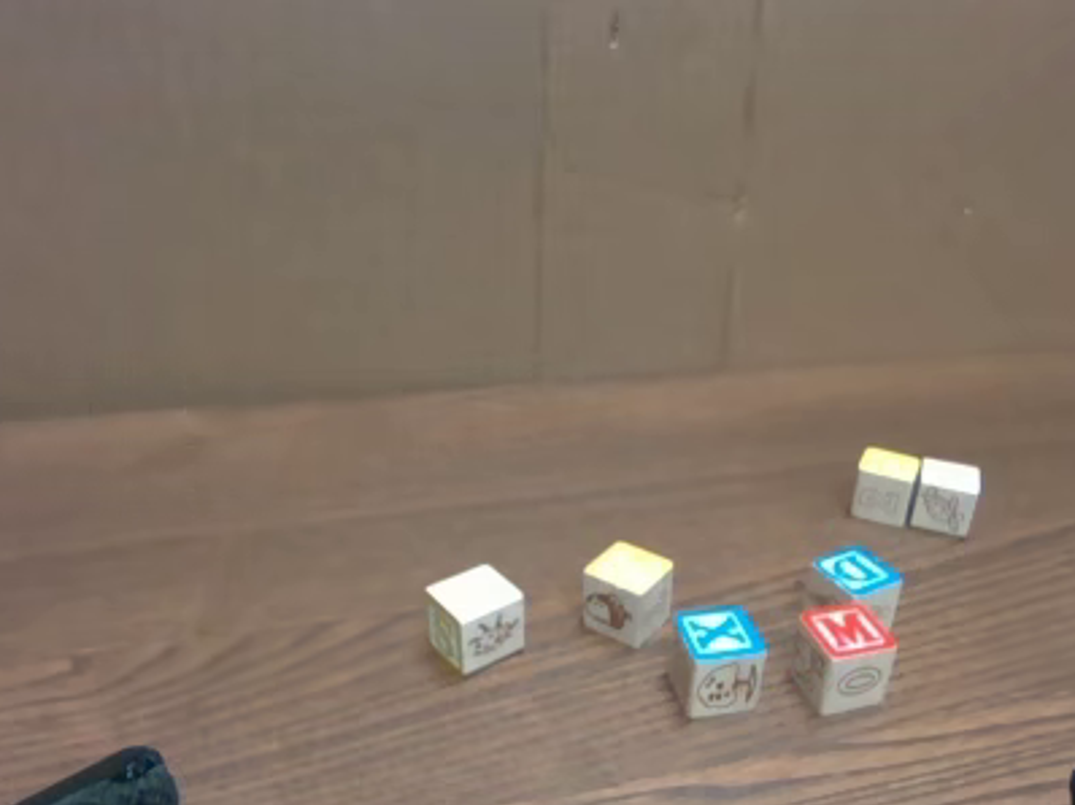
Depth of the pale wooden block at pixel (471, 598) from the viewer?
0.361 meters

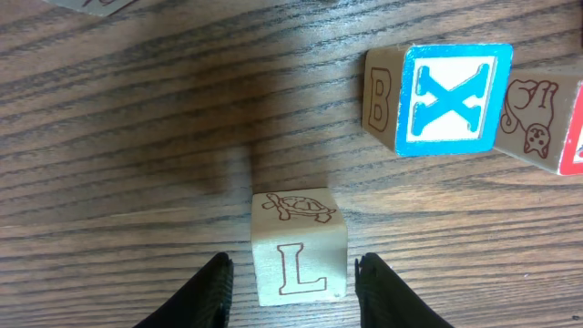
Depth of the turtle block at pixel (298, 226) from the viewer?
0.091 meters

